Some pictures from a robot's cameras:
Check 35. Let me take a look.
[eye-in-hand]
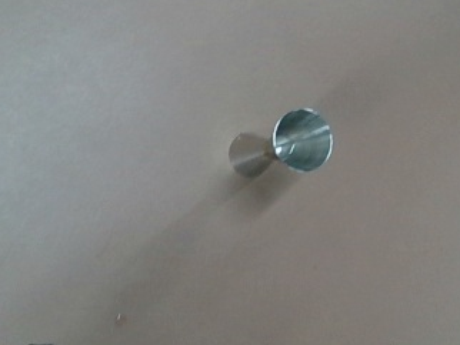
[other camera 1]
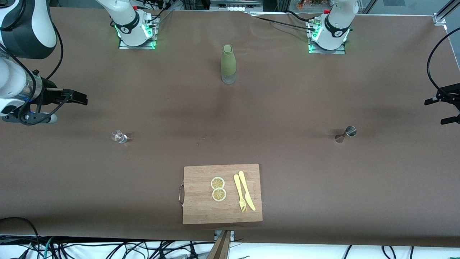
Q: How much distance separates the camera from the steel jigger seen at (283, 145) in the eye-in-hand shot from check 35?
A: roughly 41.1 cm
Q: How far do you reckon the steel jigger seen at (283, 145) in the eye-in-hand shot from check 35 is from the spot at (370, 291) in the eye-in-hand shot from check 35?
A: roughly 21.6 cm
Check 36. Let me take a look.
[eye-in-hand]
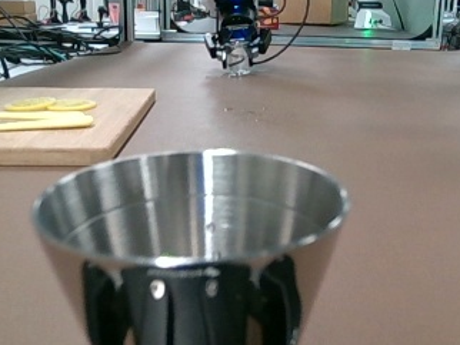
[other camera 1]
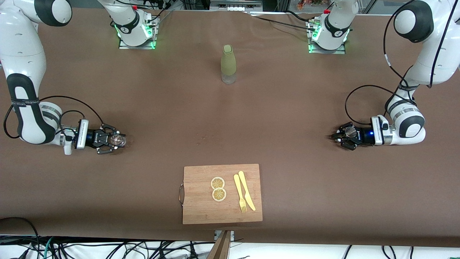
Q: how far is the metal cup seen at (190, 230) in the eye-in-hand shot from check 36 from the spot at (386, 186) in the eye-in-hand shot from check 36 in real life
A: roughly 37.5 cm
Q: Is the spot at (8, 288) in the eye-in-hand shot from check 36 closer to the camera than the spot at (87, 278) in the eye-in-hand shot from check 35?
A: yes
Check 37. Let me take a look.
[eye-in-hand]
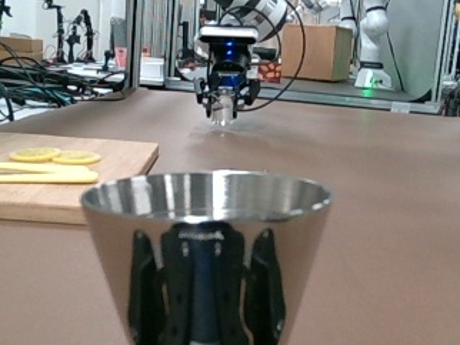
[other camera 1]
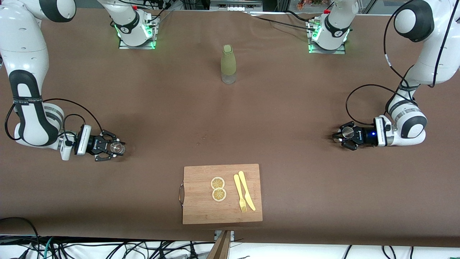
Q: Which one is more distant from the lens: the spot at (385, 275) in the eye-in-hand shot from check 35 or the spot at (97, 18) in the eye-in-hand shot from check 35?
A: the spot at (385, 275) in the eye-in-hand shot from check 35
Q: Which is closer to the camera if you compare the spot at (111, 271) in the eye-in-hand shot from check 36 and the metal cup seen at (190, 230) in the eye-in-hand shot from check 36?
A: the spot at (111, 271) in the eye-in-hand shot from check 36
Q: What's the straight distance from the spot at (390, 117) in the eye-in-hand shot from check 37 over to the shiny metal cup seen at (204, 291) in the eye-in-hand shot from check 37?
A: roughly 156.1 cm
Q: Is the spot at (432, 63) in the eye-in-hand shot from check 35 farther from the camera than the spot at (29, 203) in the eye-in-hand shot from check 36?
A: yes
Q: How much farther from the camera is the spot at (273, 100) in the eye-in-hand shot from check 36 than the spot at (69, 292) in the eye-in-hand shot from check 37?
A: 44.2 cm
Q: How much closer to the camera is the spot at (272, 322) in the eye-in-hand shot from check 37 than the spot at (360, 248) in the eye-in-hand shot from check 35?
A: 44.4 cm
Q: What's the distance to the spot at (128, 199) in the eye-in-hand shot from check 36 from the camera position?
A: roughly 9.7 cm
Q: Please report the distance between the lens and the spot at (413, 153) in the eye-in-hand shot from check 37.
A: roughly 100.4 cm
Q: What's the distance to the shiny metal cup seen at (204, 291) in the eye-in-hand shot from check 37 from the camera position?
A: roughly 9.5 cm
